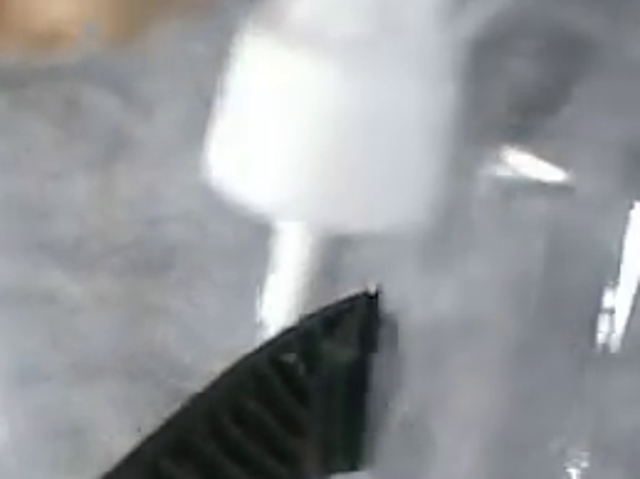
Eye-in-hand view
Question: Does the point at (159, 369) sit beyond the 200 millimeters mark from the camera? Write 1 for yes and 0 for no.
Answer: 0

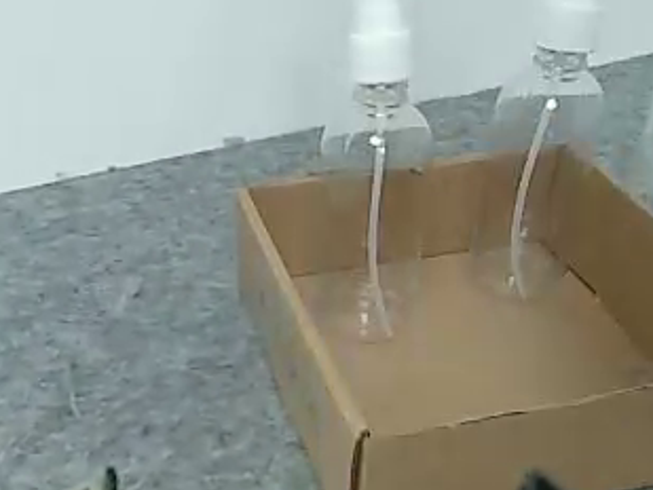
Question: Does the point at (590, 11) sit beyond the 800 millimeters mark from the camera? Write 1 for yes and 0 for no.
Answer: 0

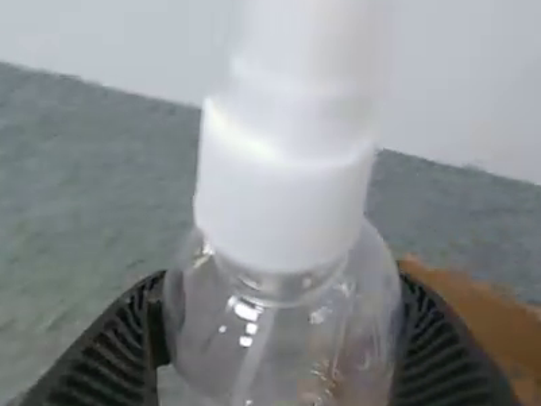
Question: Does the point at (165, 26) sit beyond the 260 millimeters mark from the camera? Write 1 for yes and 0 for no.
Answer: 1

